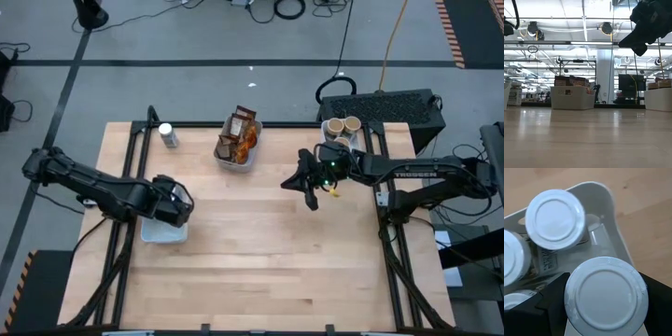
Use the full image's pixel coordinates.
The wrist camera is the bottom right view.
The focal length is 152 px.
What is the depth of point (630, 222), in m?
0.216
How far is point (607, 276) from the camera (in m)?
0.079
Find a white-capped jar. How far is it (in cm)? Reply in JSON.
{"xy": [605, 295], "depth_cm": 7.6}
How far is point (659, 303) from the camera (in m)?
0.068
